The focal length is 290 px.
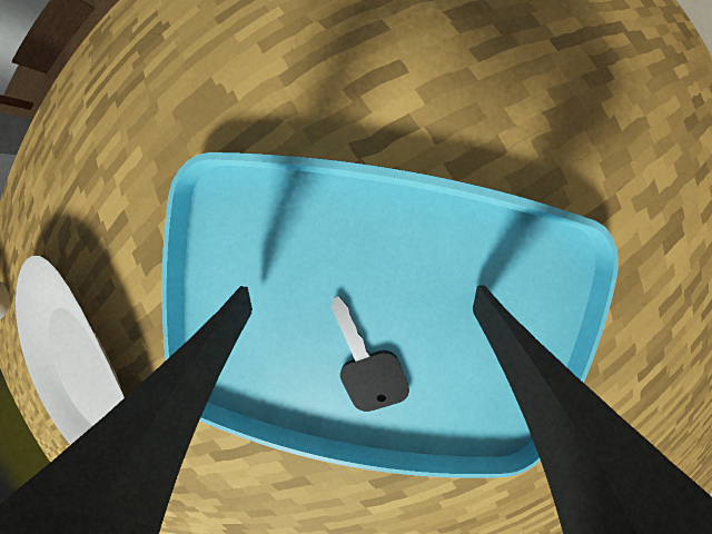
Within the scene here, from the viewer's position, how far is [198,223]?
4.66 inches

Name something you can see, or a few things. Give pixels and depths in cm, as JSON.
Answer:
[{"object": "plate", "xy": [62, 352], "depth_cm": 14.9}, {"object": "key", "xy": [368, 368], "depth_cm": 11.5}, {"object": "tray", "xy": [393, 300], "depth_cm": 11.4}]

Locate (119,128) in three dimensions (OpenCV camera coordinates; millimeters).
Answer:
(-144, -84, 121)

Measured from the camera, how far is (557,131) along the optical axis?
0.323 feet

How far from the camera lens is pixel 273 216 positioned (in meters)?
0.114

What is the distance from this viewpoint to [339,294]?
115 millimetres

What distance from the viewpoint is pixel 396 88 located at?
0.105 m

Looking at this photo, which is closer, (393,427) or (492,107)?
(492,107)

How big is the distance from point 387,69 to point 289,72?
0.143 feet

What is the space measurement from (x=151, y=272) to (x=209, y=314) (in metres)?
0.045

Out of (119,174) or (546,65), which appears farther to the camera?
(119,174)

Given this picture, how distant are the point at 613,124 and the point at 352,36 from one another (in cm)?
13.7

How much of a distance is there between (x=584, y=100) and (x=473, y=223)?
0.304ft

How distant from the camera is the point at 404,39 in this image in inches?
3.96

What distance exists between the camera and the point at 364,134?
0.357ft

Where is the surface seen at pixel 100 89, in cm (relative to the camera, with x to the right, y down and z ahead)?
(-17.9, -12.5, 11.9)

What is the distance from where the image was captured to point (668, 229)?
95 millimetres
